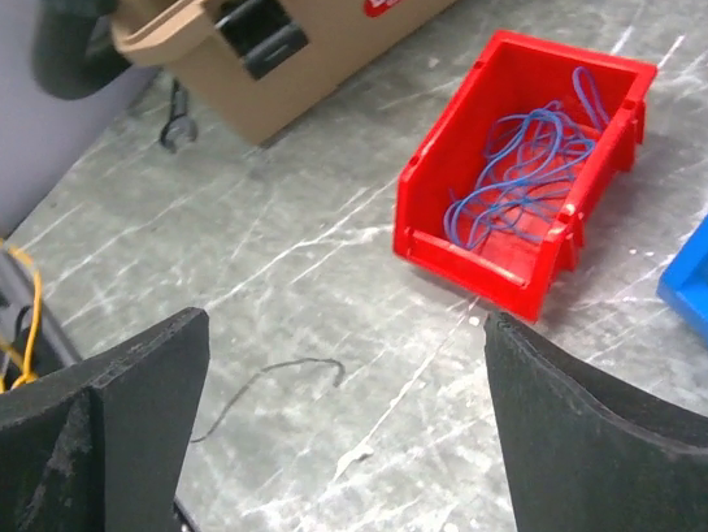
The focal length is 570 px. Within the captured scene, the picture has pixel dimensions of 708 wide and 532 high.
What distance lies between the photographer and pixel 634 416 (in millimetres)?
78

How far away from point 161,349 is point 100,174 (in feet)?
1.990

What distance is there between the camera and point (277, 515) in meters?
0.419

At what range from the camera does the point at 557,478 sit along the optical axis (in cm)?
9.1

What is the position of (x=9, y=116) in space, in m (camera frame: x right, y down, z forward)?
(-0.395, -0.172, 0.645)

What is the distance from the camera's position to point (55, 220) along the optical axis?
0.654m

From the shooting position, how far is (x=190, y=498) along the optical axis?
0.451 meters

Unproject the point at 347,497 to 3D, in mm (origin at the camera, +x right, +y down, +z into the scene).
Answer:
(-5, 164, 404)

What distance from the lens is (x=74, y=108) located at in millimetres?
688

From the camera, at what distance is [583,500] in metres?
0.081

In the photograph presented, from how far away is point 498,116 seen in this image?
44.4 cm

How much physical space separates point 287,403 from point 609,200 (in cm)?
29.1

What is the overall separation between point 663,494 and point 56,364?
1.942 ft

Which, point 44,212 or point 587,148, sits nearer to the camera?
point 587,148

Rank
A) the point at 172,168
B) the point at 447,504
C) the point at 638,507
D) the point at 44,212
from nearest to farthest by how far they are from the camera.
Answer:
the point at 638,507 < the point at 447,504 < the point at 172,168 < the point at 44,212

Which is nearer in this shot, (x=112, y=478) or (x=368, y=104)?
(x=112, y=478)

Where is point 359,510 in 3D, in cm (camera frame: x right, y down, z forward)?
(0.4, 17.1, 39.8)

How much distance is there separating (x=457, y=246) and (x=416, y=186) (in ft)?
0.170

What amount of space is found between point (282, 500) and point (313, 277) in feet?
0.578

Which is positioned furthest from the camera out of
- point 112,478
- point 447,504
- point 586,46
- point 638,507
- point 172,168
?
point 172,168

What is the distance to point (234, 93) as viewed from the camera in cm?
49.3

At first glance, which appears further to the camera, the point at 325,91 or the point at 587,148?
the point at 325,91

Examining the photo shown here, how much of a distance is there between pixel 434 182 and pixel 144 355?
333 mm
